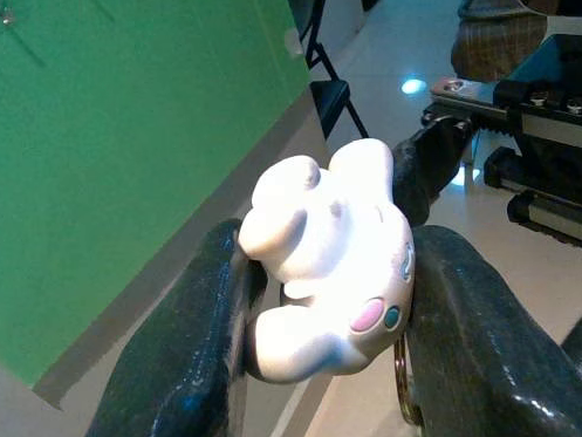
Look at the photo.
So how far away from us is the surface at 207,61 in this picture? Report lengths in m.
Approximately 0.614 m.

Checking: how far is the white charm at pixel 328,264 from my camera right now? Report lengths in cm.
Approximately 8.3 cm.

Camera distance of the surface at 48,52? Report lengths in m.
Approximately 0.433 m.

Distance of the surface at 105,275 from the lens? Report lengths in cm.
Approximately 51.9 cm.

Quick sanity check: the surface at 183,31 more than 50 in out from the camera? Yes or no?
No.

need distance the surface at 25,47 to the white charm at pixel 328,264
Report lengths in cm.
Approximately 44.3 cm.

